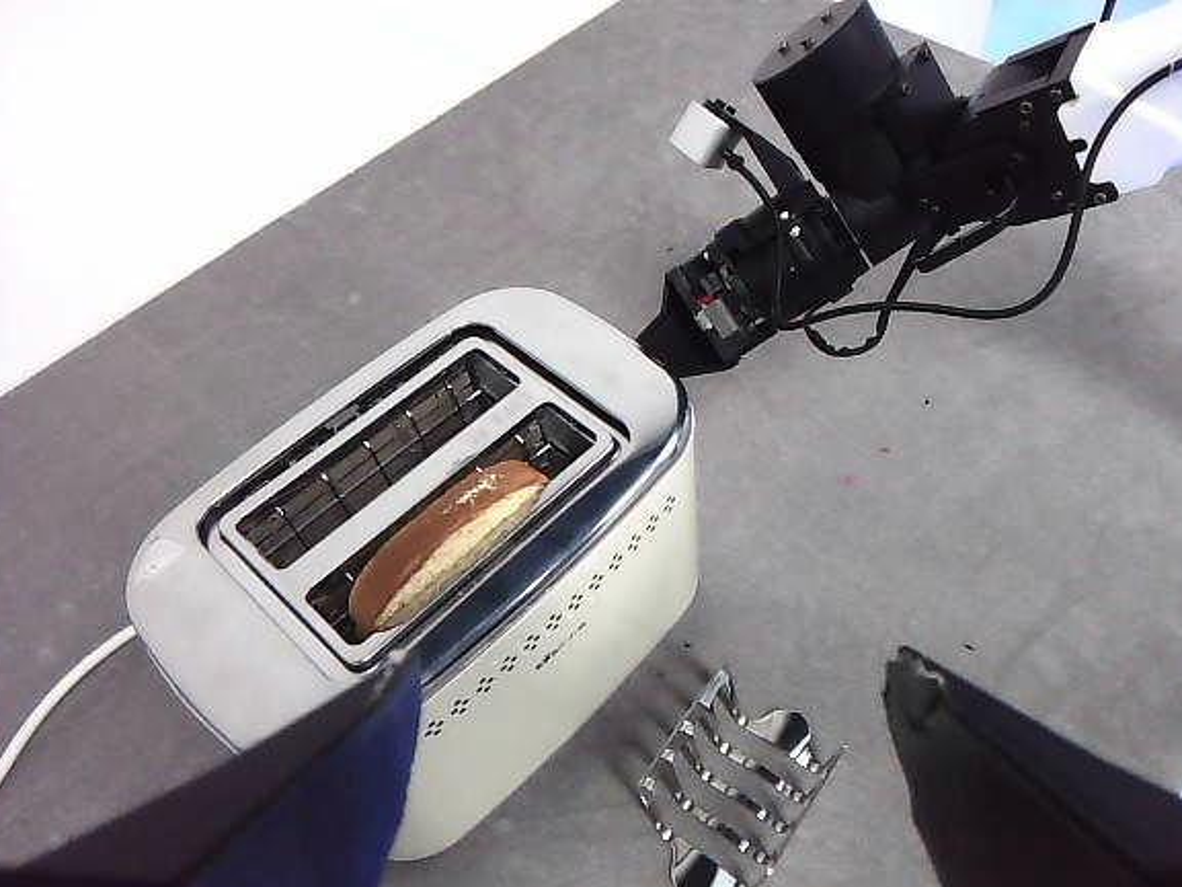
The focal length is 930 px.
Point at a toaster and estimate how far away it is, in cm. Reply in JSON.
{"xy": [241, 580], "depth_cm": 39.2}
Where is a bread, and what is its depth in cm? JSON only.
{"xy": [431, 549], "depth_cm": 39.5}
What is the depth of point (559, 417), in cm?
43.7
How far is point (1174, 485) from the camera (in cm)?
60.0
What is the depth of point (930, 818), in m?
0.116
